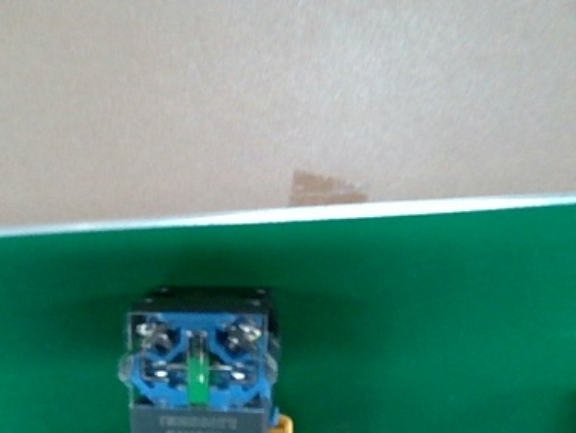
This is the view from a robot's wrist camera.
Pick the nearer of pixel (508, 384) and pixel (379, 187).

It looks like pixel (508, 384) is nearer.

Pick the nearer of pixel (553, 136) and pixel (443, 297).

It looks like pixel (443, 297) is nearer.

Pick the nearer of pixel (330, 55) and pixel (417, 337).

It looks like pixel (417, 337) is nearer.

